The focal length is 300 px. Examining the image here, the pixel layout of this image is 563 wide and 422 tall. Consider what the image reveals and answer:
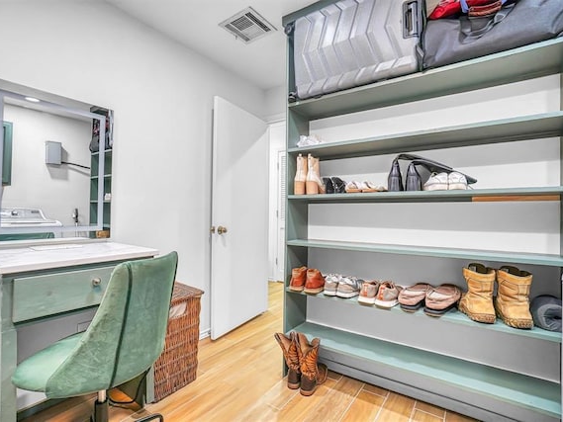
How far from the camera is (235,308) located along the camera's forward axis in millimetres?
2716

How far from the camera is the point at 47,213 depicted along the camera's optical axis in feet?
5.32

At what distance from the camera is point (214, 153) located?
8.13ft

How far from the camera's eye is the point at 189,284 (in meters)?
2.42

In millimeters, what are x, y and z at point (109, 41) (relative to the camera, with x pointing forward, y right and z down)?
(1893, -1098, -1083)

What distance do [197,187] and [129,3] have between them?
4.29 ft

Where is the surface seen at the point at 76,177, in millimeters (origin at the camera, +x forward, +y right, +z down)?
(1748, -1210, -198)

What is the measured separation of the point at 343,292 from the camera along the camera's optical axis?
181cm

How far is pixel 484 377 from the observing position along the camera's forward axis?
1.54 m

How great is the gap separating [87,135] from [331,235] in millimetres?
1698

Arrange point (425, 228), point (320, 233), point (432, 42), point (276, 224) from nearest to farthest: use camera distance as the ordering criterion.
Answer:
point (432, 42)
point (425, 228)
point (320, 233)
point (276, 224)

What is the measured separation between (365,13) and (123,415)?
2533 mm

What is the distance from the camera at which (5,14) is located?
1457 mm

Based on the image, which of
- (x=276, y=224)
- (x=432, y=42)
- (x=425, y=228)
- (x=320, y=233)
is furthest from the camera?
(x=276, y=224)

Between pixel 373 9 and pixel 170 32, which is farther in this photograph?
pixel 170 32

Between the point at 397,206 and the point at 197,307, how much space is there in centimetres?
142

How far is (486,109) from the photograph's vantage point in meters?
1.65

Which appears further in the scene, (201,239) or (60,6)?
(201,239)

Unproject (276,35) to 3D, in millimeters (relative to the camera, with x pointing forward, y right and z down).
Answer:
(2279, -41, -1325)

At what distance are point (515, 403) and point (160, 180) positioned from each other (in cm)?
236

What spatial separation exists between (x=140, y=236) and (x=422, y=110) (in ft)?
6.55

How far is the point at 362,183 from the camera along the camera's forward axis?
5.93ft

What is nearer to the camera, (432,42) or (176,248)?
(432,42)
